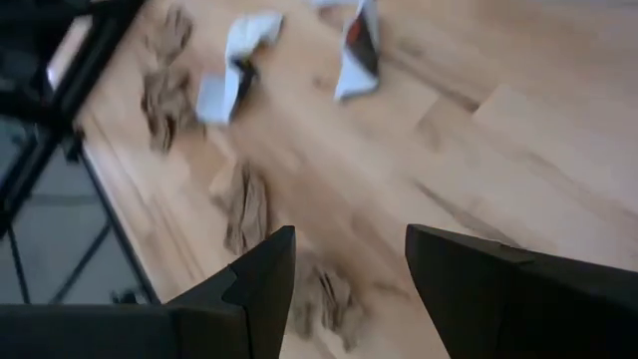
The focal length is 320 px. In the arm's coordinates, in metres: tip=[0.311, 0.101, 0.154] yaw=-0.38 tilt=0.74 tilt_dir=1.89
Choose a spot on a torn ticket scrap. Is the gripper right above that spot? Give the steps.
Torn ticket scrap: pixel (255, 28)
Where the gripper would land: (442, 240)
Error right in the image ≈ -0.181 m
Error up in the image ≈ 0.234 m
Image right, in the arm's axes = (cos(yaw), sin(yaw)) = (cos(-0.38), sin(-0.38)) = (0.929, -0.371)
Image up, in the arm's axes = (-sin(yaw), cos(yaw)) = (0.371, 0.929)
Move = error right * image right + error up * image up = -0.181 * (0.929, -0.371) + 0.234 * (0.371, 0.929) = (-0.081, 0.285) m
New position = tip + move = (0.311, 0.101) + (-0.081, 0.285) = (0.230, 0.386) m
Distance to move = sqrt((-0.081)^2 + 0.285^2) = 0.296 m
Lined up (within 0.02 m)? 0.296 >= 0.02, so no
